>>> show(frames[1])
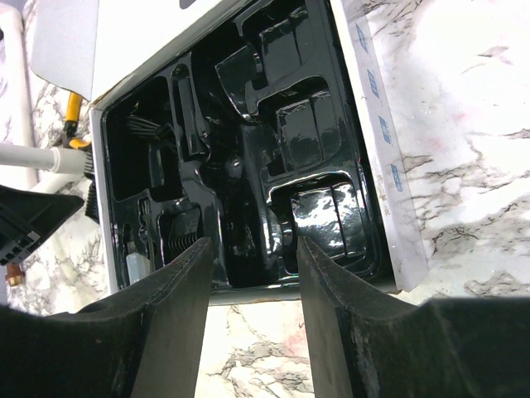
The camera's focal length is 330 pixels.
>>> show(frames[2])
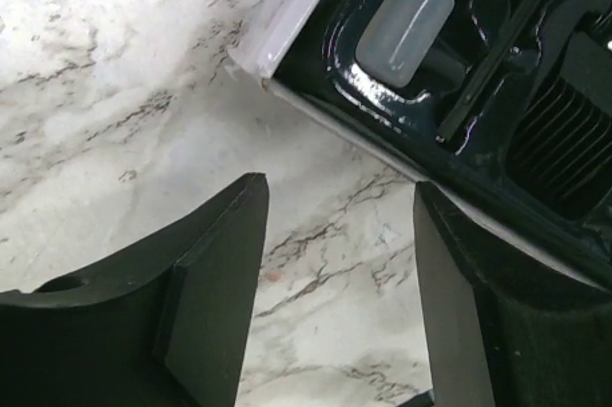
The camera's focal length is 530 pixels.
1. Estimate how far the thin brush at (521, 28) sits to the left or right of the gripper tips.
Right 5.7 cm
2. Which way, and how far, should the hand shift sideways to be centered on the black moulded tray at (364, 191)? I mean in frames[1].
Right 5.9 cm
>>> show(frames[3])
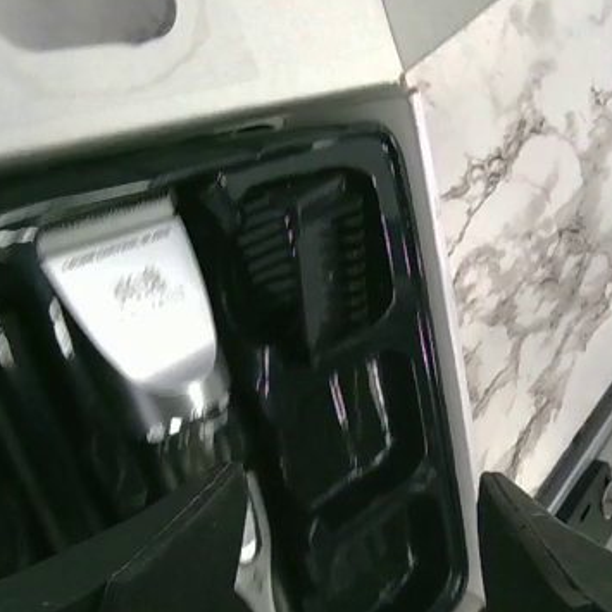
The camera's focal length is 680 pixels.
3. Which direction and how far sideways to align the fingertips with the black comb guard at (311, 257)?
Left 1.5 cm
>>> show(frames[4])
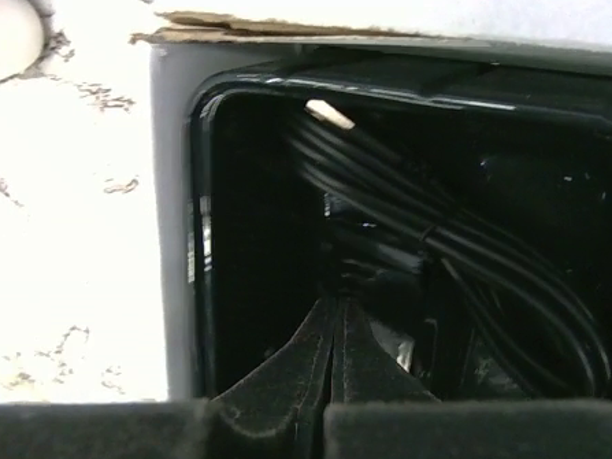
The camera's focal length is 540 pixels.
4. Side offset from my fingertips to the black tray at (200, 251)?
Left 3.3 cm
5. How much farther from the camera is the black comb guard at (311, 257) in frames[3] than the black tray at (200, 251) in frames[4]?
6.9 cm
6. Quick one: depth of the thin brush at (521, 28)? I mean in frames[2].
16.0 cm
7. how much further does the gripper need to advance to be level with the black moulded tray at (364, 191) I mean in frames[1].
3.5 cm
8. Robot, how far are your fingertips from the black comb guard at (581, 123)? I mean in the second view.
8.8 cm
